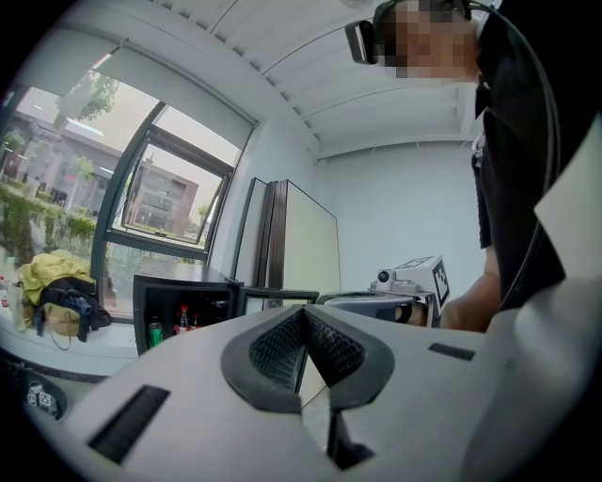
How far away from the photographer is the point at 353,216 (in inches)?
62.52

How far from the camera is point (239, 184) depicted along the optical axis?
1112 mm

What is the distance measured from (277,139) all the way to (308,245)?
47.41 inches

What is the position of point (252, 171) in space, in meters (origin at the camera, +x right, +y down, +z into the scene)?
(-0.436, -0.595, 1.165)

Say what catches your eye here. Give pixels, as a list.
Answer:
- green can (156, 333)
- small black fridge (180, 299)

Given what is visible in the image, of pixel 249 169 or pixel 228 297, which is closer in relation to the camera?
pixel 228 297

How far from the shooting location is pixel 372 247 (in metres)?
1.41

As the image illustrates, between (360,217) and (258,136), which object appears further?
(360,217)

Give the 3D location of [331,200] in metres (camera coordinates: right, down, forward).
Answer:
(0.392, -0.486, 1.789)

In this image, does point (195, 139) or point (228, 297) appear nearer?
point (228, 297)

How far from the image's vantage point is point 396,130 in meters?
1.28

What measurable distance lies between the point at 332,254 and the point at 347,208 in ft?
2.00

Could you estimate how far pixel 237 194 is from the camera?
1.08 m

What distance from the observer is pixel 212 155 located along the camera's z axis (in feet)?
3.55

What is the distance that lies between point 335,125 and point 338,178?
69.1cm

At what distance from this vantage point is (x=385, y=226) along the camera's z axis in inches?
54.04

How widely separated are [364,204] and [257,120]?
1566 mm

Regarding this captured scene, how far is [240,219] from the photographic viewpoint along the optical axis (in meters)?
1.09
